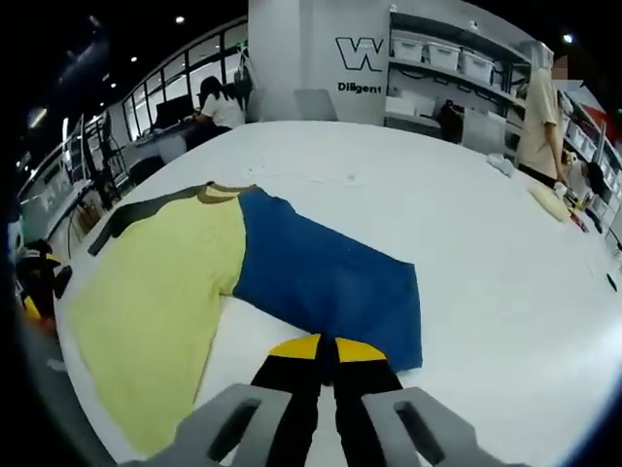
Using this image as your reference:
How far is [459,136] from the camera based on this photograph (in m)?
1.33

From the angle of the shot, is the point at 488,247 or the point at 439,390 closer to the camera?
the point at 439,390

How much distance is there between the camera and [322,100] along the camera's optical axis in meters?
1.64

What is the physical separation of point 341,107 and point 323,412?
2.66m

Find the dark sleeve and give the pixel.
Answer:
(136,209)

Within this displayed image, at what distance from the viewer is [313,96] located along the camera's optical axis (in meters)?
1.57

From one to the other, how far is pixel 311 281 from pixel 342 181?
229 mm

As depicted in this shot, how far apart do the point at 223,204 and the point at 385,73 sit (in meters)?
2.45

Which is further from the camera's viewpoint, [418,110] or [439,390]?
[418,110]

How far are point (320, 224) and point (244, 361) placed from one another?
0.19 metres

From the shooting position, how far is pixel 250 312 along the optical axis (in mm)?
186

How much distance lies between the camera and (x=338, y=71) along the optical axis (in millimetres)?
1767

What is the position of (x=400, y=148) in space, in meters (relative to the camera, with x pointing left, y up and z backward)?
(-0.237, 0.290, -0.543)

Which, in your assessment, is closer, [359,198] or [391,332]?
[391,332]

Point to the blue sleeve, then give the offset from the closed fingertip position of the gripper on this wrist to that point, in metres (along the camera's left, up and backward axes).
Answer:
(326,277), offset (0.008, 0.021, -0.078)

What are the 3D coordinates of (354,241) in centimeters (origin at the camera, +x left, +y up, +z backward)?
(-3.8, 0.3, -25.0)

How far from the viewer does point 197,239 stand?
258 millimetres

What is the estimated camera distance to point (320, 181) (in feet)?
1.21

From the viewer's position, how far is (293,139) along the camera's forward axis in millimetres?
597
